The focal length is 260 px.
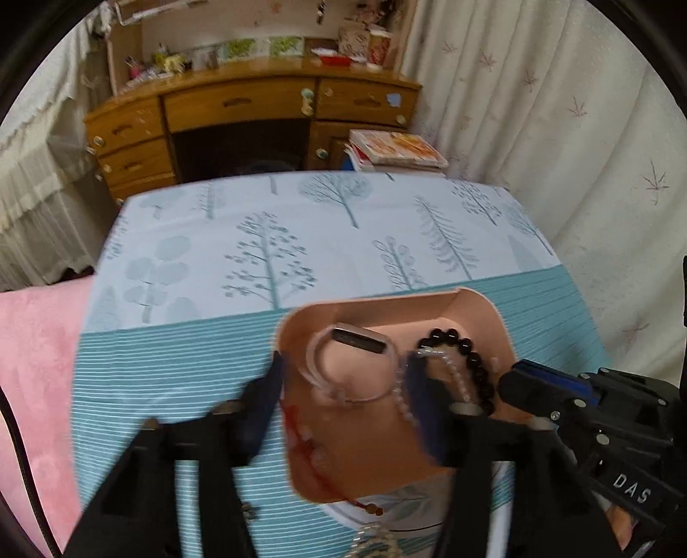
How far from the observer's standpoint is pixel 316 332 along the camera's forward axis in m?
0.191

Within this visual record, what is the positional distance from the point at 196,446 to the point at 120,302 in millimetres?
227

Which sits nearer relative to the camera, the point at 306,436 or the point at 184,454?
the point at 184,454

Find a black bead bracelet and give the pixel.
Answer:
(470,358)

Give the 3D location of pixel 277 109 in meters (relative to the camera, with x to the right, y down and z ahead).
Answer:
(-0.202, -0.565, 0.663)

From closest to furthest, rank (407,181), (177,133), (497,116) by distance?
(407,181) → (497,116) → (177,133)

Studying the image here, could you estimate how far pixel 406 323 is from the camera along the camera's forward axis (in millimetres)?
222

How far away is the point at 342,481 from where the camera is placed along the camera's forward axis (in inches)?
5.65

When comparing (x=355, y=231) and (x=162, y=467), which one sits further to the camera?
(x=355, y=231)

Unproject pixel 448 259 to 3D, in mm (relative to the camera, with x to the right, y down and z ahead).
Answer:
(121, -36, 283)

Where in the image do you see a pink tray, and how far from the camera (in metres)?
[477,307], 0.207 metres

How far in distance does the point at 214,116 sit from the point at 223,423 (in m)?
0.886

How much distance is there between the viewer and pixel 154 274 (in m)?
0.221

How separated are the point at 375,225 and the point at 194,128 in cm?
76.8

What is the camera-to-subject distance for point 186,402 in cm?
16.5

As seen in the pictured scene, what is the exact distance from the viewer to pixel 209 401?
0.169 m

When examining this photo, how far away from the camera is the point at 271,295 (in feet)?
0.747

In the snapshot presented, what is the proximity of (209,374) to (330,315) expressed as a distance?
4.21 inches

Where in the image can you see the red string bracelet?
[328,486]

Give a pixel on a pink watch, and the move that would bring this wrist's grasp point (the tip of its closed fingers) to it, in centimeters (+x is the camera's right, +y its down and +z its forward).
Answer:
(359,341), offset (1.3, 0.3, 6.7)

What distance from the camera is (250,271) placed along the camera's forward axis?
0.238 m
